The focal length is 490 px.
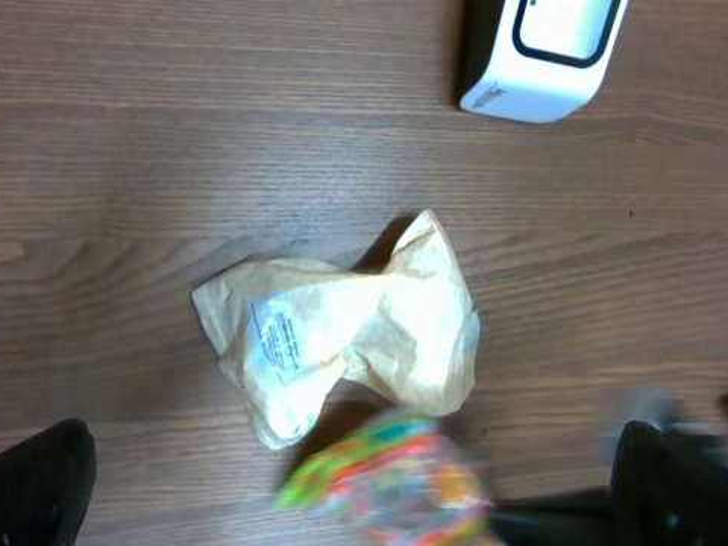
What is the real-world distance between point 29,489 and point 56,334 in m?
0.298

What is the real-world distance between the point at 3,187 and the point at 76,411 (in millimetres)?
155

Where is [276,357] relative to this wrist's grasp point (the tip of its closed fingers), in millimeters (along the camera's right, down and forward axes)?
(-53, 21, 224)

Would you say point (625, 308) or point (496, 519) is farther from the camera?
point (625, 308)

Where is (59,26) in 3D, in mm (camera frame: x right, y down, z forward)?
(-198, -161, 311)

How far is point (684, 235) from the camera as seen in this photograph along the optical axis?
460mm

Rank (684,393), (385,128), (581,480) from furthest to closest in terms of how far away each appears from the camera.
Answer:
(684,393) > (385,128) > (581,480)

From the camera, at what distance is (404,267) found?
13.17 inches

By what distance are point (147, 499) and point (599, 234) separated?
41.7cm

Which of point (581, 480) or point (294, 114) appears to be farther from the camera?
point (294, 114)

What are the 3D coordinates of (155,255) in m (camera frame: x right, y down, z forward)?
(-0.144, -0.012, 0.334)

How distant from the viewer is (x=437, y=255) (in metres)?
0.344

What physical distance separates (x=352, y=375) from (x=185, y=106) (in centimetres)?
22.0

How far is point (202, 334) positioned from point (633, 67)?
0.425m

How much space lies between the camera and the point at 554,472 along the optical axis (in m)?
0.087

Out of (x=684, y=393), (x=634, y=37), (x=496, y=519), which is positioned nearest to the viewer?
(x=496, y=519)

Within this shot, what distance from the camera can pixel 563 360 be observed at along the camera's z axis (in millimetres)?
430

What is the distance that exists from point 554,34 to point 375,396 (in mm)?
287

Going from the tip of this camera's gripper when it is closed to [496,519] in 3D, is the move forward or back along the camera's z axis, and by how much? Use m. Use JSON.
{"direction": "forward", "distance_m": 0.201}

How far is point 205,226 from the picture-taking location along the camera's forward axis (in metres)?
0.343

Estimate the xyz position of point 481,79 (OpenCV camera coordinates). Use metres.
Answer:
(0.081, -0.134, 0.344)

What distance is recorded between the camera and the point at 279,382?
0.323m

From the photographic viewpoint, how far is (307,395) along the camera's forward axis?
1.085ft

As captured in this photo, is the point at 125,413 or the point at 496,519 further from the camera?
the point at 125,413

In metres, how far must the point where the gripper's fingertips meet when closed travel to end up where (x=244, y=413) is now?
0.283

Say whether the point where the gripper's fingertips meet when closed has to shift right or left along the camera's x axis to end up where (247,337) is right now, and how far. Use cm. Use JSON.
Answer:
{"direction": "left", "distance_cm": 7.0}

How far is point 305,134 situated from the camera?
1.178ft
